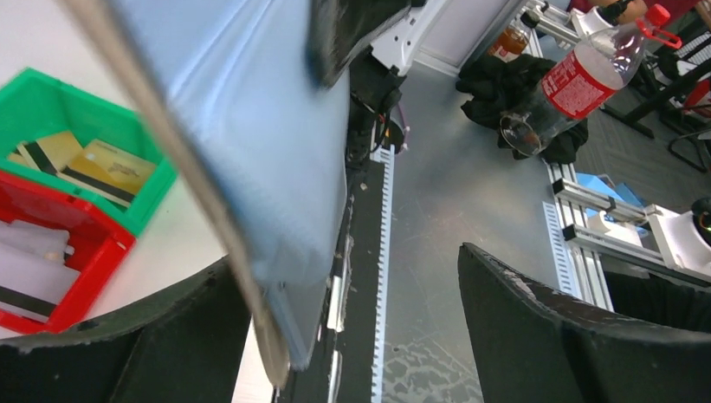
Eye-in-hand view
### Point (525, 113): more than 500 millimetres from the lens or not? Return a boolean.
true

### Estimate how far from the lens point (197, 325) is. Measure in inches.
approximately 3.6 inches

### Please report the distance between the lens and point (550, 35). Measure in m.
approximately 1.209 metres

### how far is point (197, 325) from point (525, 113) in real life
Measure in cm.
approximately 79.7 centimetres

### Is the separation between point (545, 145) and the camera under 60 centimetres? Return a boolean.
false

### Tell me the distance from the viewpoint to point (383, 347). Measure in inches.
approximately 19.0 inches

